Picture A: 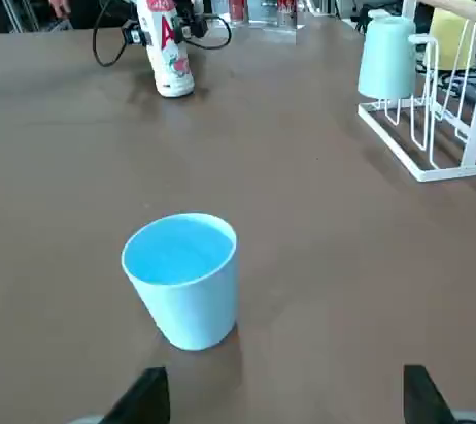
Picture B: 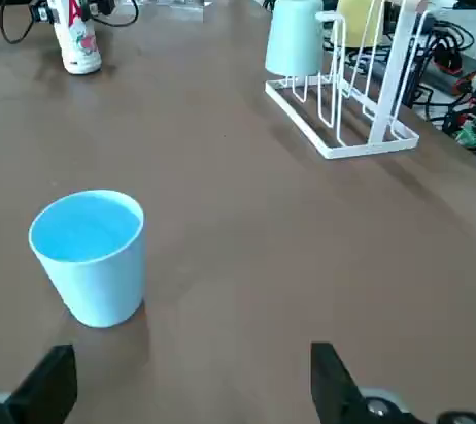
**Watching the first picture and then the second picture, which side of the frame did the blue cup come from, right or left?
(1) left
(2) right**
(2) right

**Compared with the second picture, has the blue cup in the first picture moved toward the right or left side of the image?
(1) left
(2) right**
(2) right

